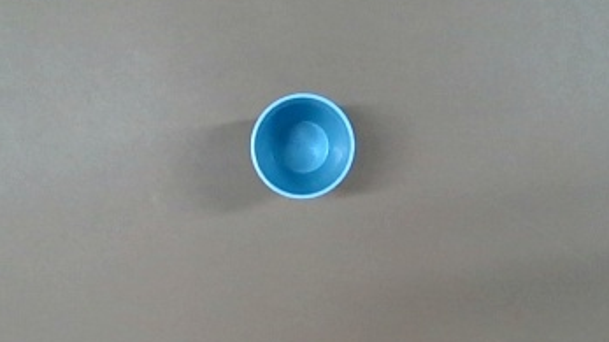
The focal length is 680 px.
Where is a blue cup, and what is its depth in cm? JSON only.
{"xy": [304, 142], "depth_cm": 59.1}
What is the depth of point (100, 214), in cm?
62.1
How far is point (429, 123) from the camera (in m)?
0.612
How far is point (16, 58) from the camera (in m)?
0.603
